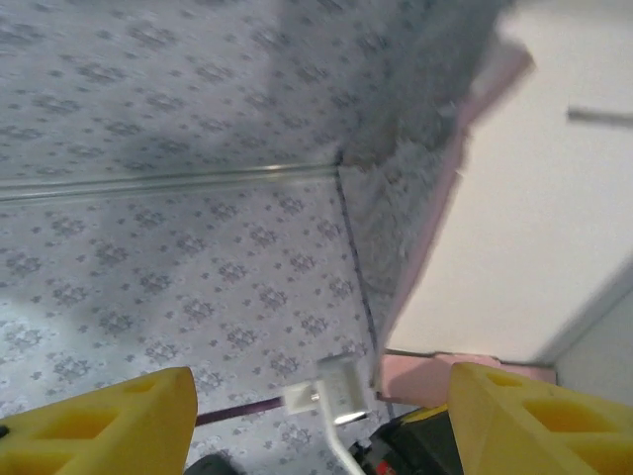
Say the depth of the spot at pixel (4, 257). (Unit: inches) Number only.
24.1
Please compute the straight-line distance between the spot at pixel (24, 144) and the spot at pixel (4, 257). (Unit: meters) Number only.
0.195
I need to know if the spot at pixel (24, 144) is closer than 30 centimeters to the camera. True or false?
false
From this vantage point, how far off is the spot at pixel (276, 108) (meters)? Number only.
0.582
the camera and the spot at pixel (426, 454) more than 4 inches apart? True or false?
true
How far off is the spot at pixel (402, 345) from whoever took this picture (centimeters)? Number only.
24.6
